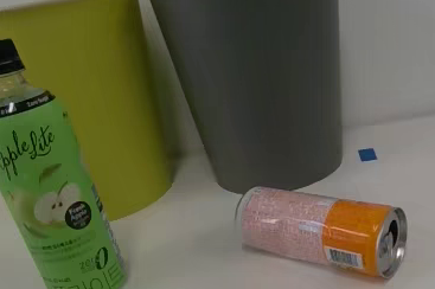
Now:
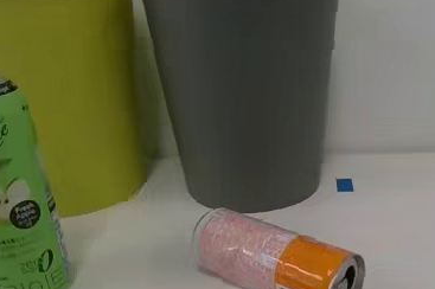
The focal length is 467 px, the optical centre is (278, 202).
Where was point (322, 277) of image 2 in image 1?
[369, 234]
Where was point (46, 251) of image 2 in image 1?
[101, 249]
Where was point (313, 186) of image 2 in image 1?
[337, 159]
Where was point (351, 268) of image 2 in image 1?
[393, 222]
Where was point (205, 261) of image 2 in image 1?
[251, 238]
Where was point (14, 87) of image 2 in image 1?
[52, 96]
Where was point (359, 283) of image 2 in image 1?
[403, 235]
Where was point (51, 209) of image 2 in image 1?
[100, 208]
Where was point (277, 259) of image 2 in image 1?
[323, 224]
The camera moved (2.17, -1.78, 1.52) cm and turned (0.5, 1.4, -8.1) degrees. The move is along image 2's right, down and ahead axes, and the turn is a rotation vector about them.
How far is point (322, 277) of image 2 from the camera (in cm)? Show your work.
Match in image 1: (369, 234)
Lens distortion: small
Without the rotation = (369, 234) rotated by (-0.5, -1.4, 8.1) degrees = (352, 250)
Parallax in x = 352 - 322 = 30 px
Pixels from centre = 352 - 278 = 74 px
Depth = (focal length * move right - pixels from centre * move ahead) / parallax = (467 * 2.17 - 74 * 1.52) / 30 = (1013.39 - 112.48) / 30 = 900.91 / 30 = 30.0 cm
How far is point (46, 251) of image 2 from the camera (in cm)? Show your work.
Match in image 1: (101, 249)
Lens distortion: small
Without the rotation = (101, 249) rotated by (-0.5, -1.4, 8.1) degrees = (83, 227)
Parallax in x = 83 - 46 = 37 px
Pixels from centre = 83 - 278 = -195 px
Depth = (focal length * move right - pixels from centre * move ahead) / parallax = (467 * 2.17 - (-195) * 1.52) / 37 = (1013.39 - (-296.4)) / 37 = 1309.79 / 37 = 35.4 cm
